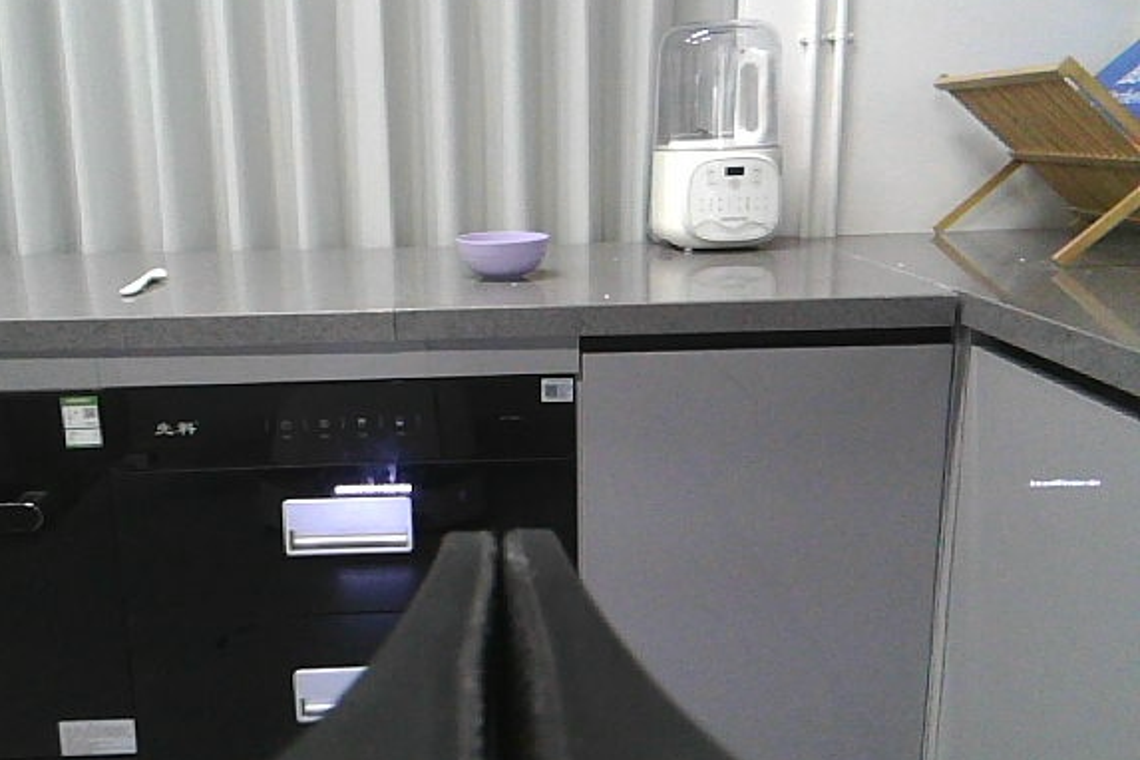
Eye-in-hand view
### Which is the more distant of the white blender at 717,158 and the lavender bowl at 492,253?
the white blender

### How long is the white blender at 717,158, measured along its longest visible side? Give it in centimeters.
35.7 centimeters

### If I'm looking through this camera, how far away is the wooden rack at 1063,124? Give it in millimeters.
1441 millimeters

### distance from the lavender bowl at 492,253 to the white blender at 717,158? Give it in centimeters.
45.0 centimeters

